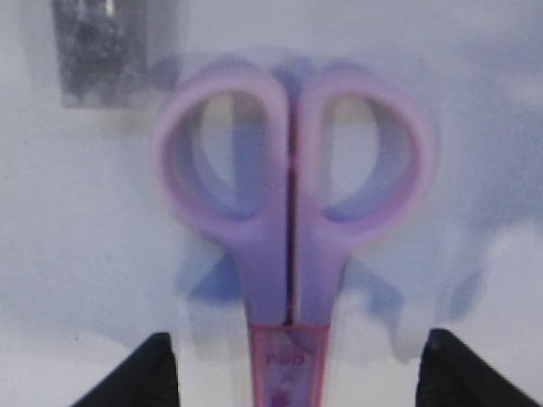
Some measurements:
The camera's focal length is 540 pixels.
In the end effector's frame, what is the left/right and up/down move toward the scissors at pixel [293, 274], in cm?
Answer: 0.0 cm left, 1.8 cm up.
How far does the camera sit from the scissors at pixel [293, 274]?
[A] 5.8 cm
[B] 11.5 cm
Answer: [B] 11.5 cm
